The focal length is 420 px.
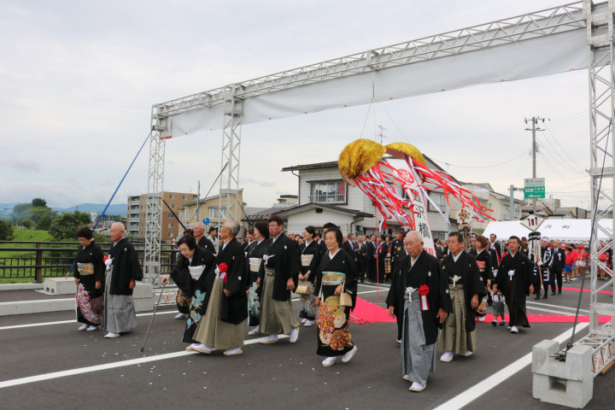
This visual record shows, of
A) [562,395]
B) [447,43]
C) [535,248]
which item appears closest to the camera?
[562,395]

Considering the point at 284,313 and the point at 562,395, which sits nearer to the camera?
the point at 562,395

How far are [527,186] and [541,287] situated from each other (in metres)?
14.8

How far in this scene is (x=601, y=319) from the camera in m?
9.70

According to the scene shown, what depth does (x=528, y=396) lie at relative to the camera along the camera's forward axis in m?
4.45

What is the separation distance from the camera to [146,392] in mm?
4285

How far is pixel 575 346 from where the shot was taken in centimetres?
448

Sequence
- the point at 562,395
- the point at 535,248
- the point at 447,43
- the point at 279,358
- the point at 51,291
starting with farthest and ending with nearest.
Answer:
the point at 535,248, the point at 51,291, the point at 447,43, the point at 279,358, the point at 562,395

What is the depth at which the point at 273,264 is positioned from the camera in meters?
6.60

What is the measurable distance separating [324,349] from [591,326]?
383cm

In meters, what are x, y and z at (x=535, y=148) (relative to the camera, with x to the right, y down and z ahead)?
(16.61, -4.13, 30.81)

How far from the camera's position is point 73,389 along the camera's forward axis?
4301 millimetres

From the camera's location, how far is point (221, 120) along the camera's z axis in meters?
11.2

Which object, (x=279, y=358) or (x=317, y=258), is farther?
(x=317, y=258)

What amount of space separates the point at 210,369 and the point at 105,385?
3.79ft

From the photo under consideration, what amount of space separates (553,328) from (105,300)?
8.10 metres

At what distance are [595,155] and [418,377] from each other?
4.05 m

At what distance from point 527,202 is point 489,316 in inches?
2004

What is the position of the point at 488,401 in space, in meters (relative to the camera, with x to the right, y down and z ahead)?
(1.82, 1.99, 4.28)

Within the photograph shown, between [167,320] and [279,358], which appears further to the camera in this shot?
[167,320]

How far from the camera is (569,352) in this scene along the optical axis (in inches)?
166

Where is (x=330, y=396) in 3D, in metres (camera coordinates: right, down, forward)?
(0.23, 1.95, 4.31)

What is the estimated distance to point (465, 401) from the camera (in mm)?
4281
